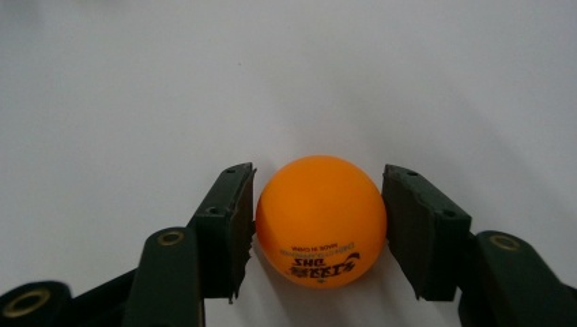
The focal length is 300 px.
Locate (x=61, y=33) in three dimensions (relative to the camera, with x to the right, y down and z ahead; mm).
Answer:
(-124, -71, 161)

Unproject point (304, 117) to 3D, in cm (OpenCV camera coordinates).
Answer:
(0.7, -2.0, 13.0)

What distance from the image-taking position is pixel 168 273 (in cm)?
5.2

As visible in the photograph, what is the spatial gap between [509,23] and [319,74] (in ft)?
0.313

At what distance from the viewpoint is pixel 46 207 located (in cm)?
12.3

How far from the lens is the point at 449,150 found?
0.119 meters

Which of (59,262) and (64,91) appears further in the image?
(64,91)

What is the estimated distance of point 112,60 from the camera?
151 mm

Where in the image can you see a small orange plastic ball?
(321,220)

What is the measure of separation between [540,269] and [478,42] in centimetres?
12.1

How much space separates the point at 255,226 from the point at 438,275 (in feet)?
0.163

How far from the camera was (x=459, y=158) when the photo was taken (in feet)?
0.386

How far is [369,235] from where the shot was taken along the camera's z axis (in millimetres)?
71

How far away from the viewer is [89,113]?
140 mm

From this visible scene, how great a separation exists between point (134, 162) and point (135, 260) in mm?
42

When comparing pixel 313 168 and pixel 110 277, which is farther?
pixel 110 277

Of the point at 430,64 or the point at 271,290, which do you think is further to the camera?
the point at 430,64

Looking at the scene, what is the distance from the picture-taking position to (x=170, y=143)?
13.0cm
